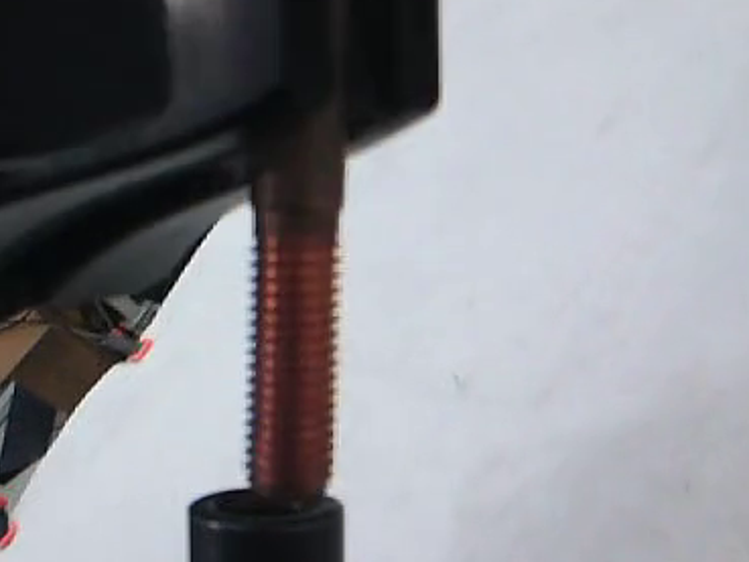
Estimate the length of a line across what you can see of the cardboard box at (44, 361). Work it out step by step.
Real size ≈ 16.8 cm
Edges: (32, 393), (59, 327)
Apparent size = √((59 - 32)² + (393 - 327)²) = 71 px
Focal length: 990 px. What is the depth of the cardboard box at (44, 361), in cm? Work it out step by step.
Depth = focal length × real size / apparent size = 990 × 16.8 / 71 = 234.3 cm
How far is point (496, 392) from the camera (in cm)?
41.6
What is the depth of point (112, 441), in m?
0.63
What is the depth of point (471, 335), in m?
0.45
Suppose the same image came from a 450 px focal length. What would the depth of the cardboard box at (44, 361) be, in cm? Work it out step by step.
Depth = focal length × real size / apparent size = 450 × 16.8 / 71 = 106.5 cm
